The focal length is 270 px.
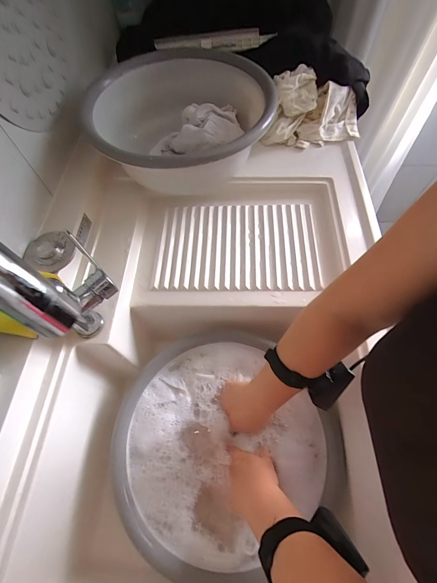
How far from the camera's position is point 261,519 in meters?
0.335

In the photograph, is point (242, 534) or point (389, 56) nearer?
point (242, 534)

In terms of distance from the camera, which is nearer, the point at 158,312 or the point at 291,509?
the point at 291,509

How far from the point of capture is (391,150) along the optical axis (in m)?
1.115

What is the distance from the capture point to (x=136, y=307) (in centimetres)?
52.7

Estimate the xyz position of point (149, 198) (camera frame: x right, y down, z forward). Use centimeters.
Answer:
(-15.5, -21.1, 62.0)

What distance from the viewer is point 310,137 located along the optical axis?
0.647m

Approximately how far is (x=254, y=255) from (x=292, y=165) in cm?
29.9

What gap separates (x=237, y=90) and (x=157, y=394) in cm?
66.8

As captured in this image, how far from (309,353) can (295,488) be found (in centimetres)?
26.4

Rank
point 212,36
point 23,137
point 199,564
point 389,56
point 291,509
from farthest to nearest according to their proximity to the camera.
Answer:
1. point 389,56
2. point 212,36
3. point 23,137
4. point 199,564
5. point 291,509

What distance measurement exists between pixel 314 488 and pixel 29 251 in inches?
24.36

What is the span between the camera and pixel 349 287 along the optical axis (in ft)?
0.962

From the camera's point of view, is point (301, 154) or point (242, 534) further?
point (301, 154)

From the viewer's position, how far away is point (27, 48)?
461 mm

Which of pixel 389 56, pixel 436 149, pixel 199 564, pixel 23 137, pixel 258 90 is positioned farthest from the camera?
pixel 436 149

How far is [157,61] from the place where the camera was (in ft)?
1.941

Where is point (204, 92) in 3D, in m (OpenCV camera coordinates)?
(-0.034, -0.467, 0.643)

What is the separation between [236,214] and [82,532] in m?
0.684

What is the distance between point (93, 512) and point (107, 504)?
0.090 feet

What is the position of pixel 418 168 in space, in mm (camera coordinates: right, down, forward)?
(933, -572, 1280)

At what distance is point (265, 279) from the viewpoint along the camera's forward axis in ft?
1.709

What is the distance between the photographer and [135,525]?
424mm
